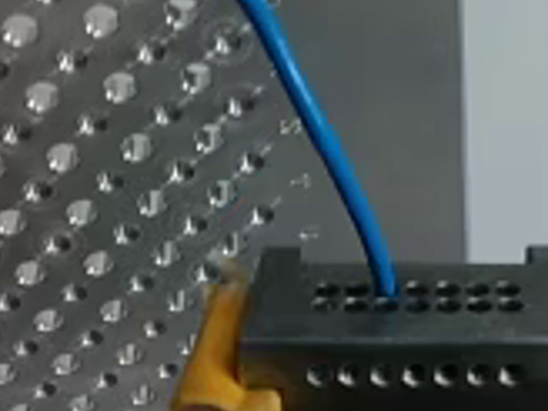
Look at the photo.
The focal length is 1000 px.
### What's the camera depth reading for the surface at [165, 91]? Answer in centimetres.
~28 cm.

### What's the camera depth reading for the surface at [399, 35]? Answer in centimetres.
~27 cm.

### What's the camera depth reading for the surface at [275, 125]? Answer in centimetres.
~29 cm.

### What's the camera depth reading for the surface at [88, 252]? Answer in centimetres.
~31 cm.

